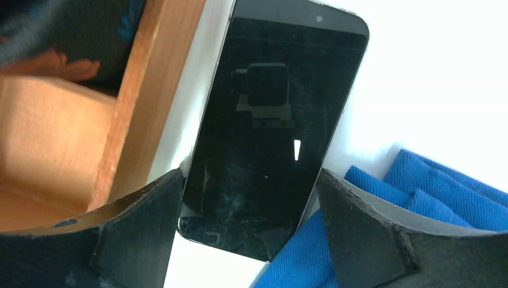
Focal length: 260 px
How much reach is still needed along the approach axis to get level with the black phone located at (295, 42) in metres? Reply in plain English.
The black phone lies ahead of the gripper tips, along the gripper axis, by 0.036 m.

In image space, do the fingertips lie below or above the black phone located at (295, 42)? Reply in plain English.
In the image, the fingertips are below the black phone located at (295, 42).

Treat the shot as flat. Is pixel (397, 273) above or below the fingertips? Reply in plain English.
In the shot, pixel (397, 273) is below the fingertips.

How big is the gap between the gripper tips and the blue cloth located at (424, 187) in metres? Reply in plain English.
The Euclidean distance from the gripper fingertips to the blue cloth located at (424, 187) is 0.096 m.

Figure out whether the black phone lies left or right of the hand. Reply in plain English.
With respect to the fingers, the black phone is located on the right.

